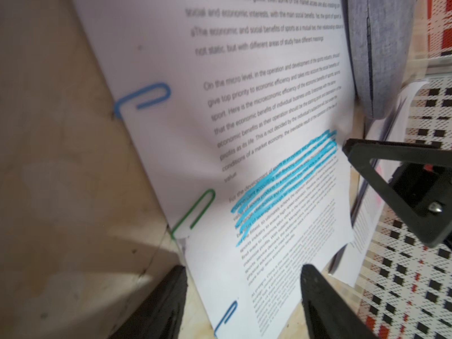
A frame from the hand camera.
For alignment with the gripper, which side of the frame should the blue paperclip at [159, 85] be shifted toward?
[A] left [B] right
Answer: B
What horizontal direction, left or right, takes the blue-highlighted document at [228, 78] to the blue paperclip at [159, 85] in this picture?
[A] left [B] right
Answer: A
From the gripper's fingertips, is the green paperclip at [210, 191] at most 0.06 meters away in a straight line?
[A] Yes [B] No
Answer: A
would the gripper's fingertips end up short of the blue paperclip at [159, 85] after going 0.03 meters forward?
[A] Yes [B] No
Answer: B
Assuming the blue-highlighted document at [228, 78] stays put, should the green paperclip at [210, 191] be carried down or up in the picture to reach it?
[A] up [B] down
Answer: A
In this photo, which way must the green paperclip at [210, 191] travel vertically to reach the blue paperclip at [159, 85]: up or down?
[A] down [B] up
Answer: B
